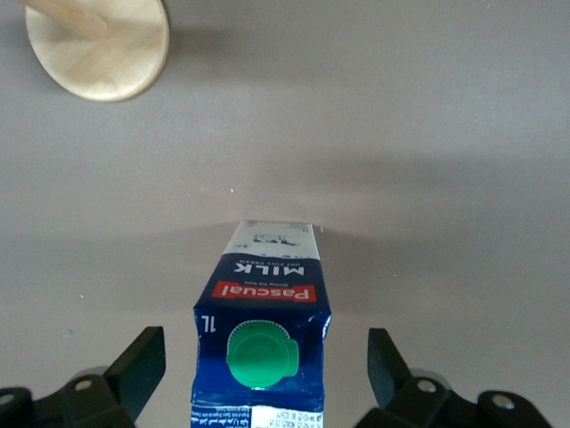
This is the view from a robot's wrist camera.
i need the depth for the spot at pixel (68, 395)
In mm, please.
101 mm
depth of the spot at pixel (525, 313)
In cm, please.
38.8 cm
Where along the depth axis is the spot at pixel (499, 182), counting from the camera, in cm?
35.3 cm
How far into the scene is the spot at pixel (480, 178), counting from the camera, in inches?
13.9 in
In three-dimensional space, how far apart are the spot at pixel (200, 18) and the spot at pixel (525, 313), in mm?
462 mm
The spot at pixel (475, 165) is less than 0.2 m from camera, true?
nope
